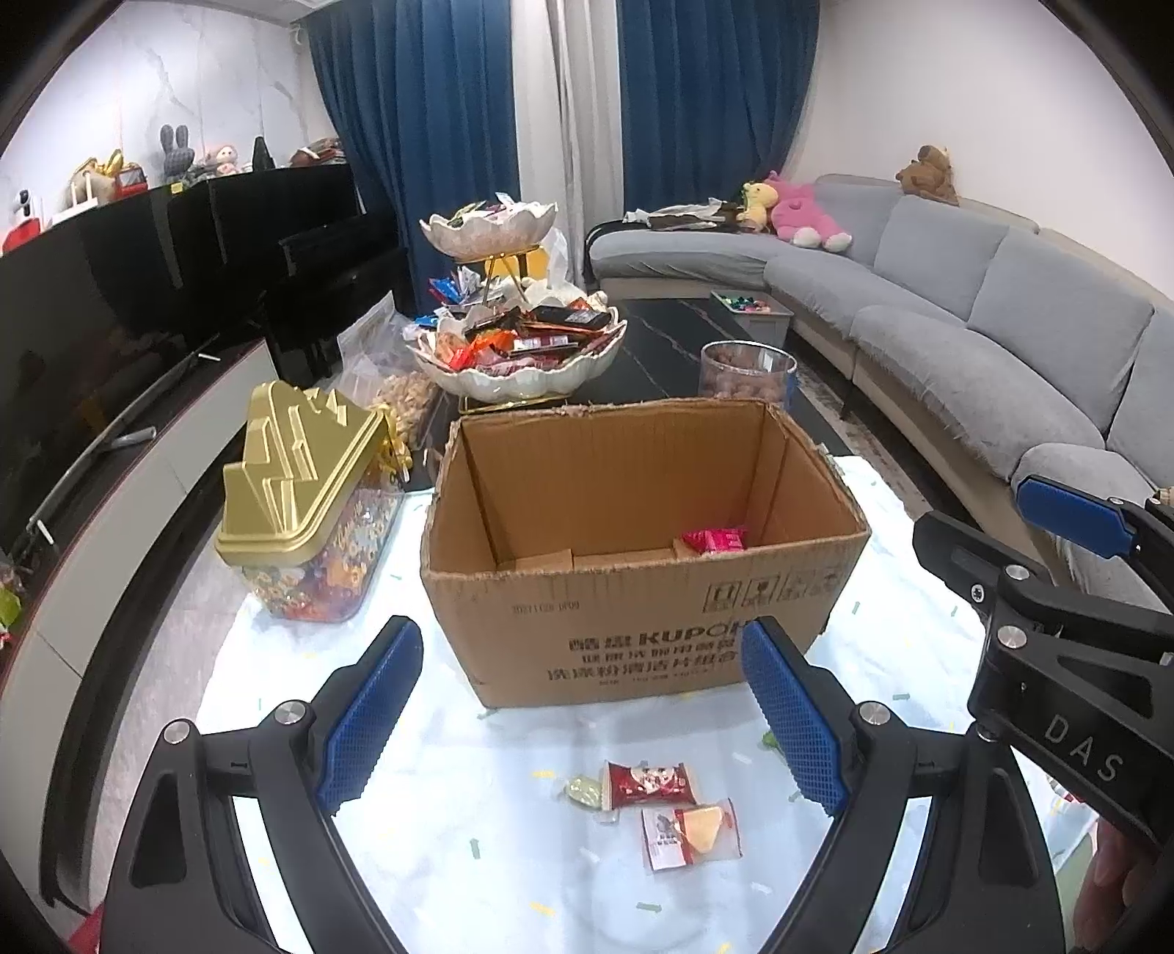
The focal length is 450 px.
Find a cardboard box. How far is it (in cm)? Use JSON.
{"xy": [560, 588], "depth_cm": 20.5}
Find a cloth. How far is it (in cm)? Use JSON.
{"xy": [548, 879], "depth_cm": 20.1}
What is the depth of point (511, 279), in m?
0.876
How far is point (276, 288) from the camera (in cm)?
126.8
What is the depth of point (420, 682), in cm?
31.4
